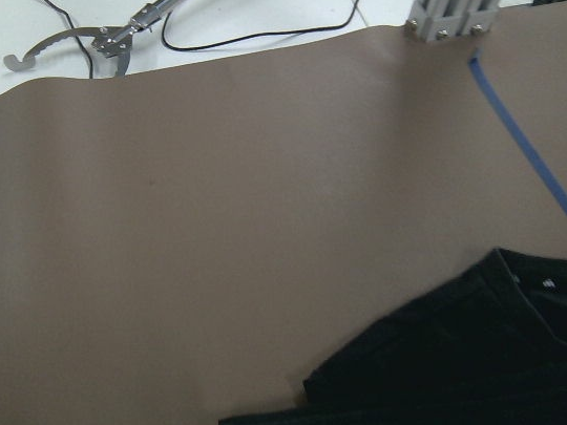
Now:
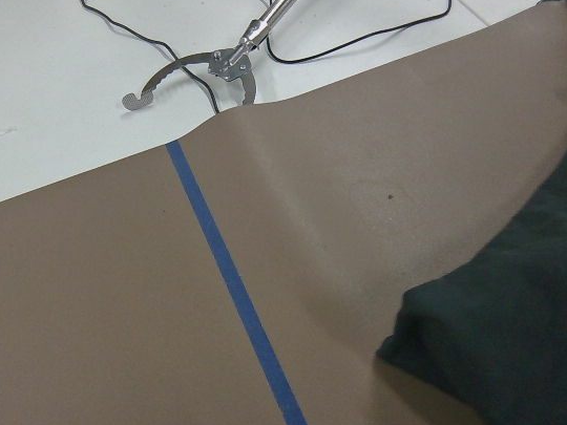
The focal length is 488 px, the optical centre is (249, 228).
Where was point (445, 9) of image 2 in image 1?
[344, 22]
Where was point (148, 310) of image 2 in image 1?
out of view
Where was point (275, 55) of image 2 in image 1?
[166, 40]
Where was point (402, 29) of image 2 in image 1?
[295, 35]
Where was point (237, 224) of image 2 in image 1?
[5, 183]
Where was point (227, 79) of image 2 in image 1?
[106, 55]
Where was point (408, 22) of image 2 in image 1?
[304, 29]
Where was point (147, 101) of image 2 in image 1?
[29, 64]
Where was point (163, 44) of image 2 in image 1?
[65, 13]
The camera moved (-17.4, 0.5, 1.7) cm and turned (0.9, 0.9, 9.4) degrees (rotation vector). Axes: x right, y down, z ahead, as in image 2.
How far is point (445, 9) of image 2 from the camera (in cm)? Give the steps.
Same point in image 1: (344, 22)
Lens distortion: small
Corrected for the turn = (344, 22) rotated by (-0.9, -0.9, -9.4) degrees = (302, 19)
Disparity in x = 302 − 445 = -143 px
Pixels from centre = 302 − 249 = 53 px
Depth = (focal length × move right − pixels from centre × move ahead) ÷ disparity = (488 × (-17.4) − 53 × 1.7) ÷ (-143) = (-8491.2 − 90.1) ÷ (-143) = -8581.3 ÷ (-143) = 60.0 cm
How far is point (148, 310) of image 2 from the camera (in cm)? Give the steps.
Same point in image 1: out of view, so can't triangulate
Depth by eye ≈ 30.2 cm
